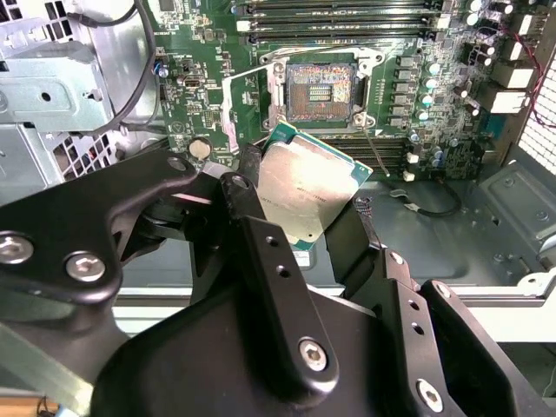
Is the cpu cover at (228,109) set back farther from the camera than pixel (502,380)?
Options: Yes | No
Yes
